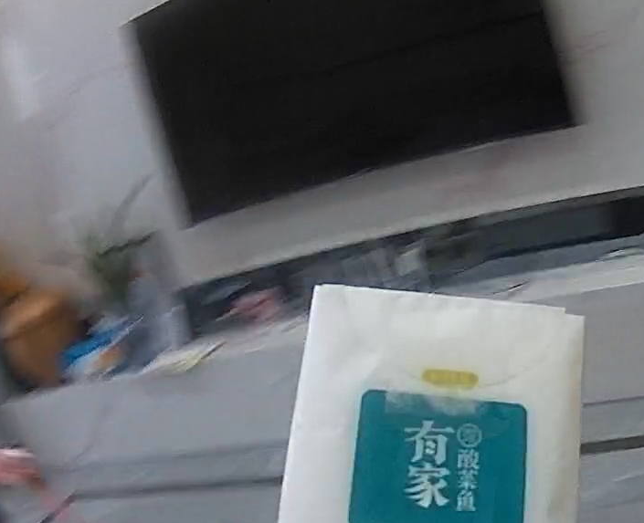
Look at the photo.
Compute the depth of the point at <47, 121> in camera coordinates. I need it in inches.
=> 91.8 inches.
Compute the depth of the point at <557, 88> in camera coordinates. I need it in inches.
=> 62.3 inches.
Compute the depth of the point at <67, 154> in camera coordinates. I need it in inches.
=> 91.4 inches.
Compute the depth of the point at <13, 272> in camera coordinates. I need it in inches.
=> 99.1 inches.
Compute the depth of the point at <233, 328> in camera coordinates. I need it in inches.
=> 87.5 inches.
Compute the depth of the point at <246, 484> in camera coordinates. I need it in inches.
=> 69.7 inches.
